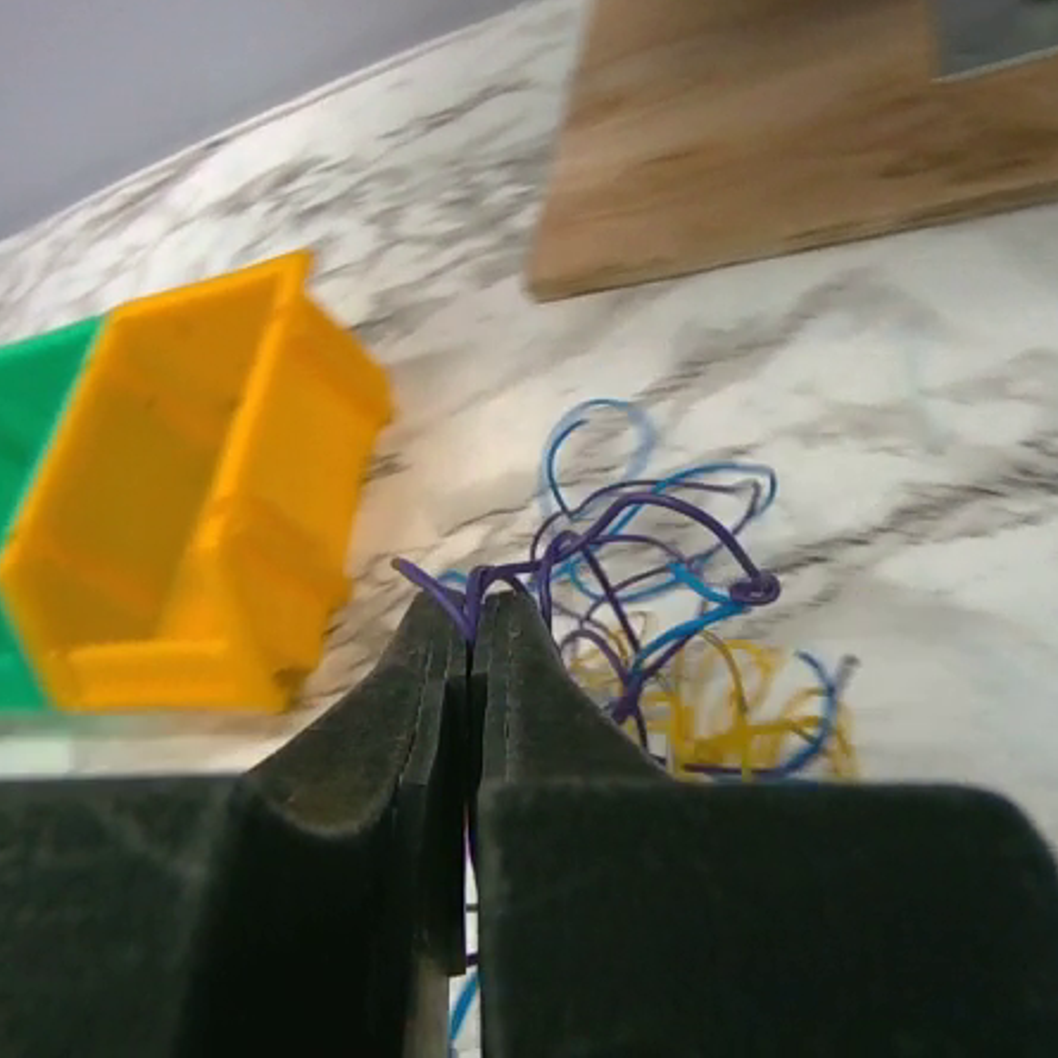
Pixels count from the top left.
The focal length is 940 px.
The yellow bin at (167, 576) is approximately 13.6 centimetres in width.
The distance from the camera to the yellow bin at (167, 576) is 43.3 centimetres.
